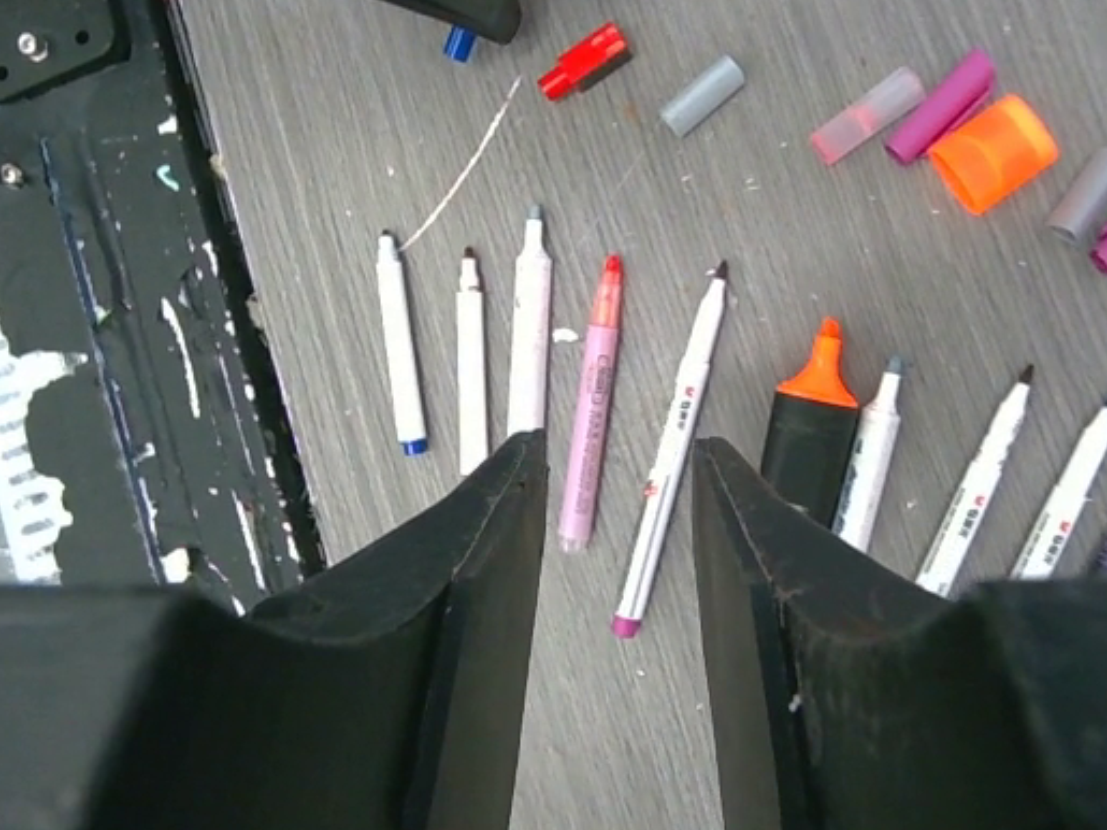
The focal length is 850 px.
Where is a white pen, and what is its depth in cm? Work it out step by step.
Location: (691, 383)
Opposite edges: (622, 637), (721, 263)
Apparent size = √((721 − 622)² + (637 − 263)²) = 387 px
Real size ≈ 13.5 cm
Distance from the camera = focal length × real size / apparent size = 850 × 13.5 / 387 = 29.7 cm
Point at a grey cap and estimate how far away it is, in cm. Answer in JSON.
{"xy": [1105, 175], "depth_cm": 26.6}
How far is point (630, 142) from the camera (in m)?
0.304
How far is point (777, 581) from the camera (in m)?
0.081
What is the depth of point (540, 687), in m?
0.307
